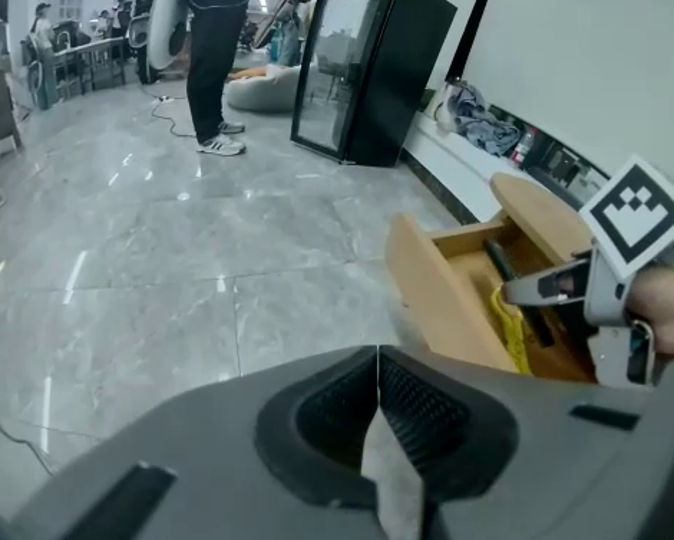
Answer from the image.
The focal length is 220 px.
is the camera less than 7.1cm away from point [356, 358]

No.

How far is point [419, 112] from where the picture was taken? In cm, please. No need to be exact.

115cm.

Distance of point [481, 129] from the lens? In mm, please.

824mm.

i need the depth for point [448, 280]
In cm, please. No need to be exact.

22cm.

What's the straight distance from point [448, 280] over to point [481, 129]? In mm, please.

1149mm.

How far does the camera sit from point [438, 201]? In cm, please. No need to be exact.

116cm.

